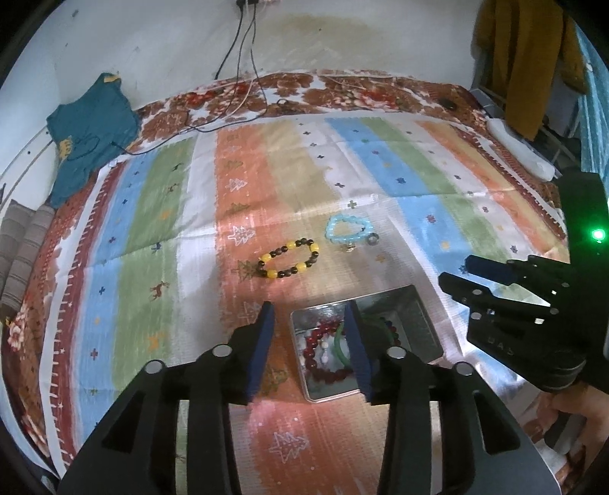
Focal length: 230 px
> The spot at pixel (406, 173) is it farther from camera than the spot at pixel (263, 73)? Answer yes or no.
No
> what's the real distance the spot at pixel (263, 73) to the spot at pixel (246, 211)
Use centimeters. No need to be exact.
75
> From where this photo was taken, how far away is the spot at pixel (318, 446)? Use centimeters. No need to be exact.
18
> For my depth test, please say which of the spot at pixel (227, 173) and the spot at pixel (263, 230) is the farther object.
spot at pixel (227, 173)
> I'm trying to figure out if the spot at pixel (198, 72) or the spot at pixel (246, 211) is closer to the camera. Which?
spot at pixel (246, 211)
